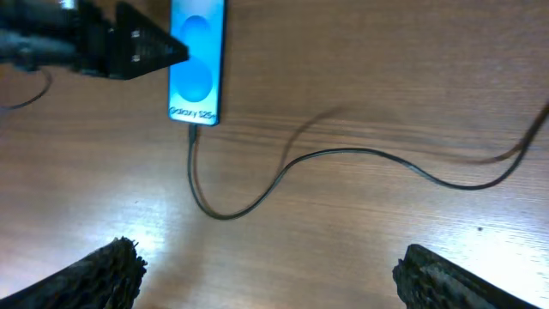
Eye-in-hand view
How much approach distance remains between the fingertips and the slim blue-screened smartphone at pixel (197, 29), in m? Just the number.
0.300
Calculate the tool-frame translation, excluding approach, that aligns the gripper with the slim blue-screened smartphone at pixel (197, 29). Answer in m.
left 0.093; up 0.069
